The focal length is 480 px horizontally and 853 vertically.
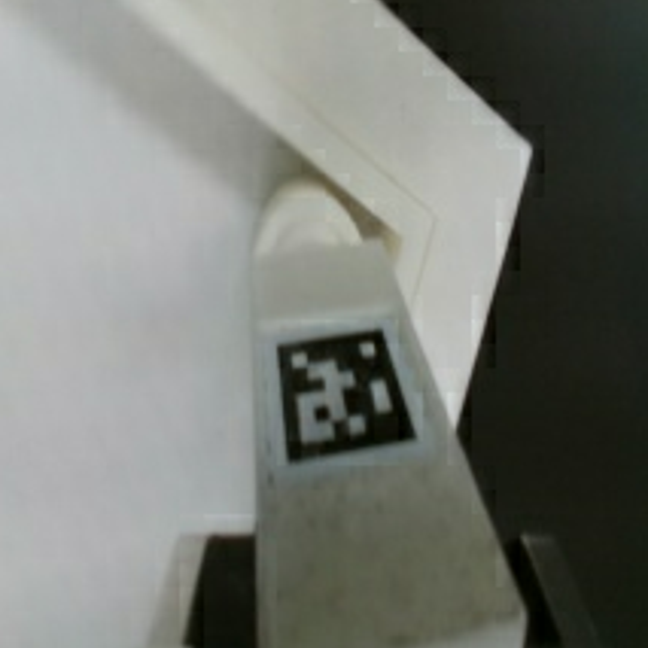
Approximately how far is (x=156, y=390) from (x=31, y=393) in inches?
1.42

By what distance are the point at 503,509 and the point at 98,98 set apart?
0.151 meters

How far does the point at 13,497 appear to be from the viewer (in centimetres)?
15.0

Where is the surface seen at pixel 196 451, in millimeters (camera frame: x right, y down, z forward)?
(-41, 23, 155)

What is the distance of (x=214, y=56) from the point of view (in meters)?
0.115

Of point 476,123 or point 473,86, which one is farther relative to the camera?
point 473,86

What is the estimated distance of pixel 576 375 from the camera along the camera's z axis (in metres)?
0.168

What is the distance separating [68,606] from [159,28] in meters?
0.109

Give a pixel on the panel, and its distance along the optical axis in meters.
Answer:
[108, 314], 0.146 meters

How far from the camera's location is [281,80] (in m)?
0.117

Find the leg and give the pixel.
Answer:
(345, 390)

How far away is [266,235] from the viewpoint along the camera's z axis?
123mm

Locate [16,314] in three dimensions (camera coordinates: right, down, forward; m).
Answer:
(-0.090, -0.002, 0.143)

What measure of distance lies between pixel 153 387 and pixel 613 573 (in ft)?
0.556

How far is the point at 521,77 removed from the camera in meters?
0.152

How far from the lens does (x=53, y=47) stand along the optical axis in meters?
0.134

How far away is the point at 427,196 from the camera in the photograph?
4.91 inches

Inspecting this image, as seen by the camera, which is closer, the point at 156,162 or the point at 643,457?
the point at 156,162

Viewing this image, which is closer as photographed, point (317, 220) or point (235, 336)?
point (317, 220)
